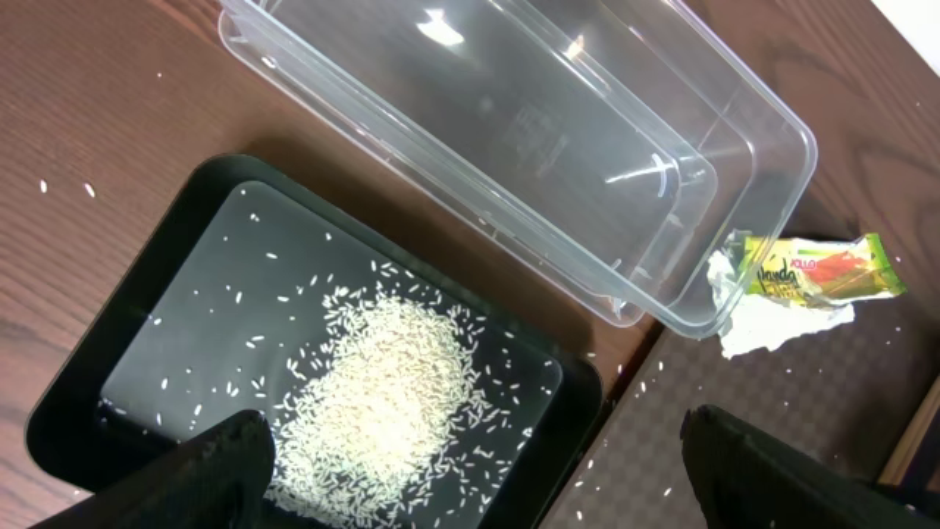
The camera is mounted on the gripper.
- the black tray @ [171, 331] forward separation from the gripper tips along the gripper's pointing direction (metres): 0.158
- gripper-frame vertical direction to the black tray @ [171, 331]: down
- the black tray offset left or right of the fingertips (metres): left: 0.175
